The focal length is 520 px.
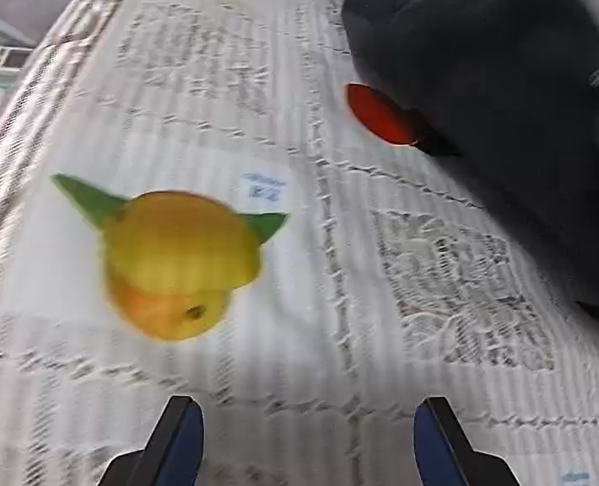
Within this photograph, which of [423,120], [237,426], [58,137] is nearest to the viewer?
[237,426]

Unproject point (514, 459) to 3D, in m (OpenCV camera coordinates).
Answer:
(0.072, 0.072, 0.153)

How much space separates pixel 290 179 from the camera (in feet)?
0.666

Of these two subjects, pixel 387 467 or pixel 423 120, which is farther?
pixel 423 120

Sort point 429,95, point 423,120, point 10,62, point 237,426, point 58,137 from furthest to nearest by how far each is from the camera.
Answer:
point 10,62
point 423,120
point 429,95
point 58,137
point 237,426

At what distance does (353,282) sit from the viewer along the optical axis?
7.07 inches

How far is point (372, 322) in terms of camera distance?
0.562ft

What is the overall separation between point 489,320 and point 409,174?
3.08 inches

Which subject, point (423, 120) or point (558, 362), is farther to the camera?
point (423, 120)

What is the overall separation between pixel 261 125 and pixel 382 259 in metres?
0.079

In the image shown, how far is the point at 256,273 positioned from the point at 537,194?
127 millimetres

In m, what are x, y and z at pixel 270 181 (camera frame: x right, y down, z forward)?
(-0.011, -0.023, 0.198)

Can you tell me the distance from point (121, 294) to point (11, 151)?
0.073m

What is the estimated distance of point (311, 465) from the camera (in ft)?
0.433

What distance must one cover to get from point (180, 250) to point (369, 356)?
0.068 meters

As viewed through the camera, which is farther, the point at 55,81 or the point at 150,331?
the point at 55,81

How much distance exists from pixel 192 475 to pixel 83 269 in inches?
2.87

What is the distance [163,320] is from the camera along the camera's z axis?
0.144 metres

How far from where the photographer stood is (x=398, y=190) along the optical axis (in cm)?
22.2

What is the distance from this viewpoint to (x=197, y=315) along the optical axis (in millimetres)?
149

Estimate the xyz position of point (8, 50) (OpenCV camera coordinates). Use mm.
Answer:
(-281, -191, 426)

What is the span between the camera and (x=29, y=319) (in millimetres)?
127

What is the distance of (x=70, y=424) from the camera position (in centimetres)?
11.4
